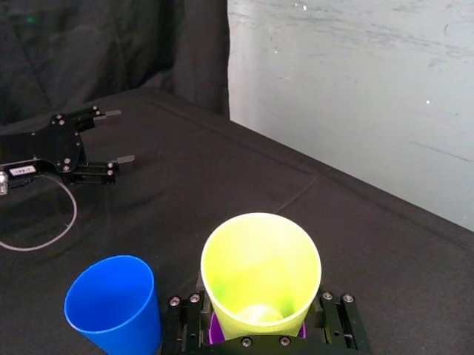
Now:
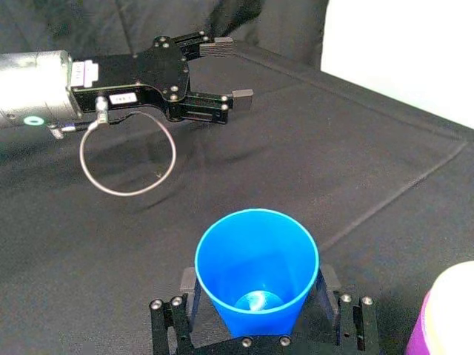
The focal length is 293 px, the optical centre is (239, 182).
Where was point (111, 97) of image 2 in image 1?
[11, 170]
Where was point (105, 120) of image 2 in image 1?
[5, 192]
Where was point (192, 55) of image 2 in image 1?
[87, 126]
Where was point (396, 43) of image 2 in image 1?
[288, 87]
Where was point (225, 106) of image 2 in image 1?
[110, 172]
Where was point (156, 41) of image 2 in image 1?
[53, 119]
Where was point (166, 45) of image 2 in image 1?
[62, 122]
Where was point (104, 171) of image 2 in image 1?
[15, 225]
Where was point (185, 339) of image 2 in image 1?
on the gripper
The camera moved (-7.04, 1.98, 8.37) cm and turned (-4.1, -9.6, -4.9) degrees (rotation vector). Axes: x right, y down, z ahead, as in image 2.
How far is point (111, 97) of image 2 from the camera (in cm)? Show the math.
Same point in image 1: (11, 170)
Lens distortion: small
Corrected for the turn = (11, 170) rotated by (4.1, 9.6, 4.9) degrees = (82, 136)
Disparity in y = 136 − 97 = 39 px
Pixels from centre = 136 − 182 = -46 px
Depth = (focal length × move down − pixels from centre × move ahead) ÷ disparity = (293 × 1.98 − (-46) × 8.37) ÷ 39 = (580.14 − (-385.02)) ÷ 39 = 965.16 ÷ 39 = 24.7 cm
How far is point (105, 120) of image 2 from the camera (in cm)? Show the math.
Same point in image 1: (5, 192)
Lens distortion: small
Corrected for the turn = (5, 192) rotated by (4.1, 9.6, 4.9) degrees = (77, 155)
Disparity in y = 155 − 120 = 35 px
Pixels from centre = 155 − 182 = -27 px
Depth = (focal length × move down − pixels from centre × move ahead) ÷ disparity = (293 × 1.98 − (-27) × 8.37) ÷ 35 = (580.14 − (-225.99)) ÷ 35 = 806.13 ÷ 35 = 23.0 cm
